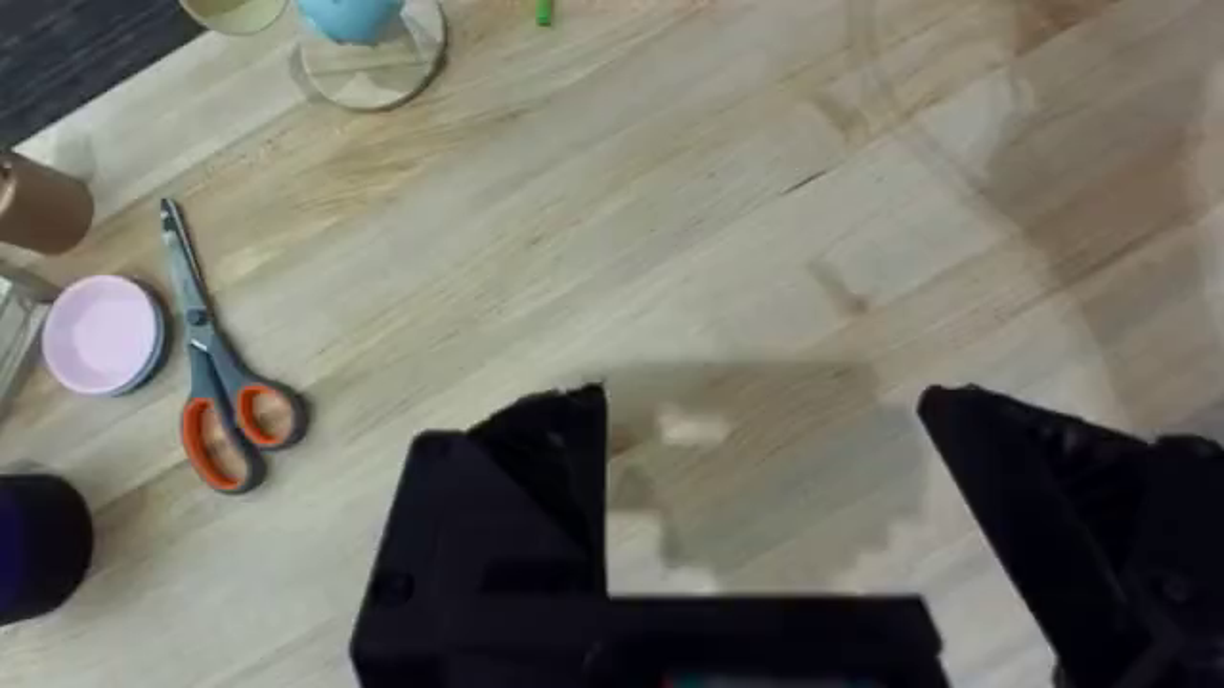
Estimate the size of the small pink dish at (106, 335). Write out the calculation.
Actual size ≈ 8.6 cm
Edge pixels: (43, 336), (167, 336)
Size in pixels = 167 - 43 = 124 px
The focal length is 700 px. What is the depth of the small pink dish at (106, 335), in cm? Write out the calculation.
Depth = focal length · actual size / size in pixels = 700 · 8.6 / 124 = 48.5 cm
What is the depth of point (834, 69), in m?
0.45
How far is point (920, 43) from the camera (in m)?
0.44
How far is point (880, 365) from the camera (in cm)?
41.7
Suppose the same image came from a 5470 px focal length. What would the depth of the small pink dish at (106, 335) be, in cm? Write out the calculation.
Depth = focal length · actual size / size in pixels = 5470 · 8.6 / 124 = 379.4 cm
